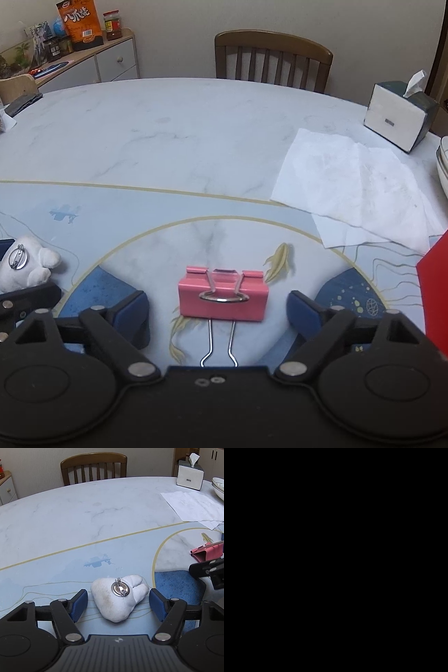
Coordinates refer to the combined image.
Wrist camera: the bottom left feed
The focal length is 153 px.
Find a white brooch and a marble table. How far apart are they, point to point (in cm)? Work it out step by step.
White brooch: at (120, 599), depth ≈ 13.6 cm
Marble table: at (71, 518), depth ≈ 28.7 cm
Difference in the image plane ≈ 14.9 cm
Depth difference = 28.7 − 13.6 = 15.1 cm
Straight-line distance = √(difference in the image plane² + depth difference²) = √(14.9² + 15.1²) = 21.2 cm
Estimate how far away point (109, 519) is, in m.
0.282
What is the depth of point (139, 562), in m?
0.204
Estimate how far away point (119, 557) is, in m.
0.211
